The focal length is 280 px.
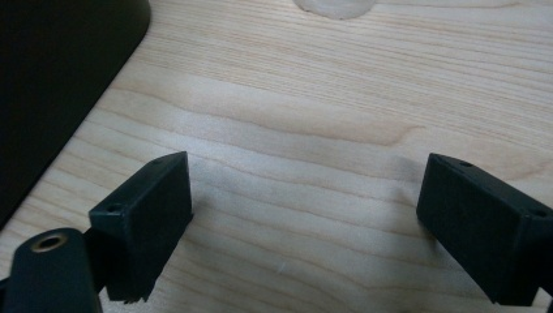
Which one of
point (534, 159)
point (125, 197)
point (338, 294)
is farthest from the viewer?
point (534, 159)

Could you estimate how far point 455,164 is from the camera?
0.253 feet

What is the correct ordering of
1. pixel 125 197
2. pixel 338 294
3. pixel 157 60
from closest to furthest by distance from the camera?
pixel 125 197 → pixel 338 294 → pixel 157 60

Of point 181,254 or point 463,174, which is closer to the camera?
point 463,174

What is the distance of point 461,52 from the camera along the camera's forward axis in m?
0.135

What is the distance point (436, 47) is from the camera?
137mm

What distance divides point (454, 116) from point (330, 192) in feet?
0.212

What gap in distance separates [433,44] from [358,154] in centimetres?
7.5

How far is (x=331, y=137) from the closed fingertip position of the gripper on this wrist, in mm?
20

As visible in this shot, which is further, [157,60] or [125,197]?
[157,60]

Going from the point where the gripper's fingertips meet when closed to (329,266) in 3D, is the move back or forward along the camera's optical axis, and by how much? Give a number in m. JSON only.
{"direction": "back", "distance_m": 0.021}

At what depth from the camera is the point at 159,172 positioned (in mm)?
73

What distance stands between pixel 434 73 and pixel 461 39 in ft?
0.095

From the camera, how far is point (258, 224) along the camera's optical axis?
0.321 feet

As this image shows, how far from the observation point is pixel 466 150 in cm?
11.1

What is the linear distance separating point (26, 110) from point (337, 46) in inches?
5.00

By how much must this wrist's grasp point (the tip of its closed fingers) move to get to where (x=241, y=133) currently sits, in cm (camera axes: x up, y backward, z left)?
(1.6, -0.3, 2.3)

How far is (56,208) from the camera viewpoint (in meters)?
0.101

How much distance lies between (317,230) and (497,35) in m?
0.136

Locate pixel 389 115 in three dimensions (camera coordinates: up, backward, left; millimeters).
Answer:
(17, -119, -48)

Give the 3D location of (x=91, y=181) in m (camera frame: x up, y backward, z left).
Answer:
(-0.010, -0.106, 0.069)

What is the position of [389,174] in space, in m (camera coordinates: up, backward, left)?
(-0.007, -0.107, -0.043)

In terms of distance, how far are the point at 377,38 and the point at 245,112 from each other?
0.078m

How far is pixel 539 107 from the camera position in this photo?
0.394 ft

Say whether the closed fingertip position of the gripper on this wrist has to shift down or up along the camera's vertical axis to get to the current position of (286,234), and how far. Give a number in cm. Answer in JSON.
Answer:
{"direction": "down", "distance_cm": 2.0}

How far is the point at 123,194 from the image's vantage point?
63 millimetres

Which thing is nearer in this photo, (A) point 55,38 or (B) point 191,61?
(A) point 55,38
